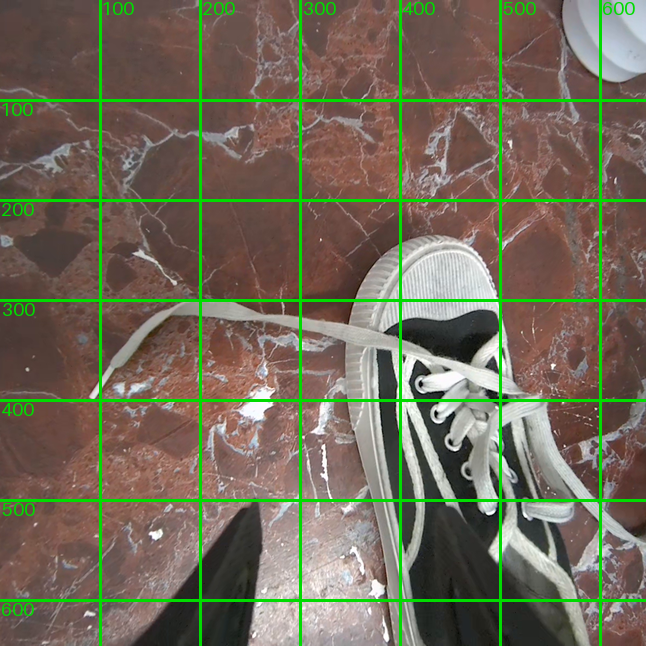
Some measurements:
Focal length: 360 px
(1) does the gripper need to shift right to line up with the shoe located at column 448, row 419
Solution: Yes
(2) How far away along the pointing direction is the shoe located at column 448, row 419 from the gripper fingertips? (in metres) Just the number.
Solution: 0.082
